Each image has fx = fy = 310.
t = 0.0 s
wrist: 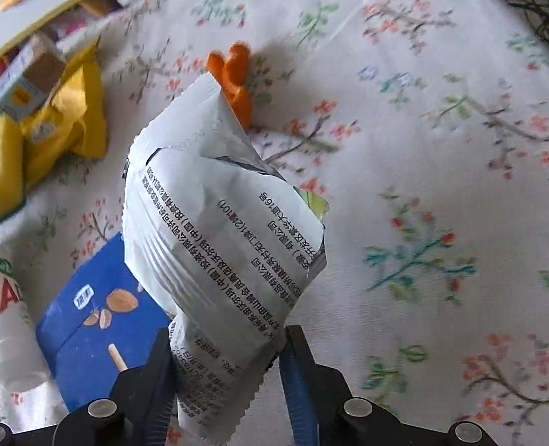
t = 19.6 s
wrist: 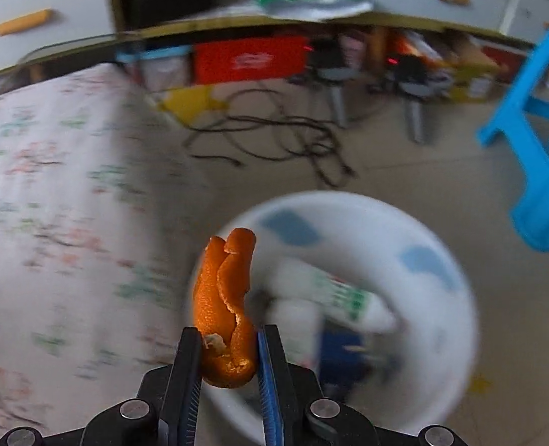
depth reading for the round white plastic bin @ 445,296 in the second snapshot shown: 23.0 cm
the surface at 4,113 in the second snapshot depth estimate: 30.3 cm
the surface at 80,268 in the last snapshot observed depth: 20.7 cm
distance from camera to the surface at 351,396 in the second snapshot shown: 26.8 cm
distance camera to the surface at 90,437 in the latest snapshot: 5.6 cm
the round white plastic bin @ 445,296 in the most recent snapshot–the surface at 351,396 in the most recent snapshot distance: 11.7 cm
